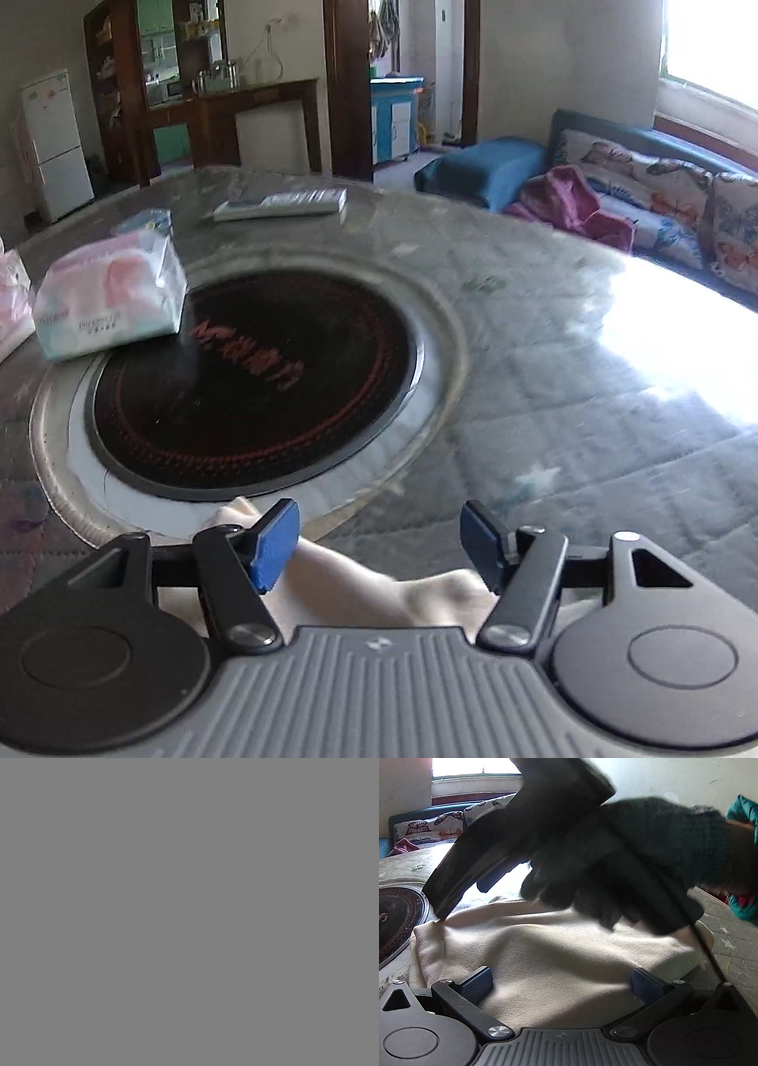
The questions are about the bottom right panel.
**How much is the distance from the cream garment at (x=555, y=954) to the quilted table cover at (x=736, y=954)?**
About 24.7 centimeters.

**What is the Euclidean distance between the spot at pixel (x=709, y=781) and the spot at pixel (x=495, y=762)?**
About 246.1 centimeters.

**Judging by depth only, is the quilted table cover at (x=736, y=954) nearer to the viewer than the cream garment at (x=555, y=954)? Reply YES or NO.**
NO.

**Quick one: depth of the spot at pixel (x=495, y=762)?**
About 218.5 centimeters.

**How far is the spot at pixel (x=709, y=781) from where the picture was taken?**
About 144.3 centimeters.

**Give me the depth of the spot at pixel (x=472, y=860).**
About 11.4 centimeters.

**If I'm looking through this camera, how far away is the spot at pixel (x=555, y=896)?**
About 13.9 centimeters.

